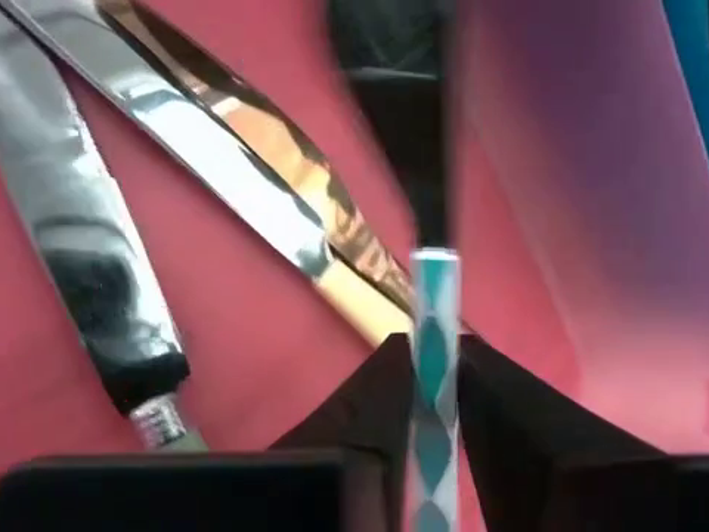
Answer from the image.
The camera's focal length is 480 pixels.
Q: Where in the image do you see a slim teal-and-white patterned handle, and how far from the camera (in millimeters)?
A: (432, 319), 92 mm
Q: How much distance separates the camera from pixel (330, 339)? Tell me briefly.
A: It's about 143 mm away.
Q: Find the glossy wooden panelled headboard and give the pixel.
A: This photo doesn't show any glossy wooden panelled headboard.
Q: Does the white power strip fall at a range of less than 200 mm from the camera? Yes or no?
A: I can't answer that: there isn't a white power strip in the photo.
